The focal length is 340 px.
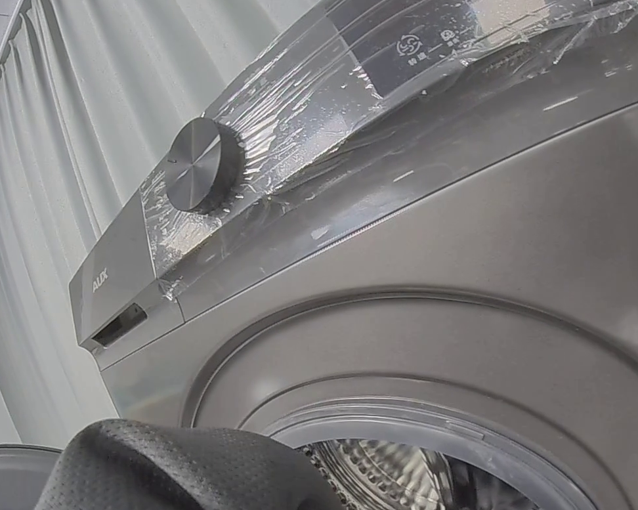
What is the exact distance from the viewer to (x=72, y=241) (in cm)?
120.7

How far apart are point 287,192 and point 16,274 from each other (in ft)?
7.972

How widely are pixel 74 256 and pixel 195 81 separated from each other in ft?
2.947

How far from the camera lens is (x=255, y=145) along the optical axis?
0.192 meters

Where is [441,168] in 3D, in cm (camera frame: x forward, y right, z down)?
(15.3, 5.4, -3.9)

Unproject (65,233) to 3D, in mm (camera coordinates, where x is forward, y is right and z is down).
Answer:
(1230, -1061, -149)

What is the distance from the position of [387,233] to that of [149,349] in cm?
23.1

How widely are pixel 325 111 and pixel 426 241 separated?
0.255 feet

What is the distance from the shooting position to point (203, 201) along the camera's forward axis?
0.194 metres

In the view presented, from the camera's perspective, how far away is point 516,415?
0.506 feet

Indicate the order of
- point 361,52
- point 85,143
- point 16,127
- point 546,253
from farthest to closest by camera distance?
1. point 16,127
2. point 85,143
3. point 361,52
4. point 546,253

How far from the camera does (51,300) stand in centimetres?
140.4

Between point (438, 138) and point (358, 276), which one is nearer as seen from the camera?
point (438, 138)

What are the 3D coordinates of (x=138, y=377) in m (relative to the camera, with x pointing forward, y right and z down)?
(0.291, -0.179, 0.118)

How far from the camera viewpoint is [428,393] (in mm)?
176

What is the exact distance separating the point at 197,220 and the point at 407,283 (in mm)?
134

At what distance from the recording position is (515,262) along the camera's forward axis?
14.4 centimetres

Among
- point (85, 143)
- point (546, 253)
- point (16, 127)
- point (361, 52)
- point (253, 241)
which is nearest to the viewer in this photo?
point (546, 253)

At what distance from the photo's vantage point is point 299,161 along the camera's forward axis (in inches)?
6.88

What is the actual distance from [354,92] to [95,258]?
11.59 inches

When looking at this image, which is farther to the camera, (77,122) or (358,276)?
(77,122)

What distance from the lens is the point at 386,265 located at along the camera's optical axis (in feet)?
0.556

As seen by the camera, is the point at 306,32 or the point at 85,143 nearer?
the point at 306,32
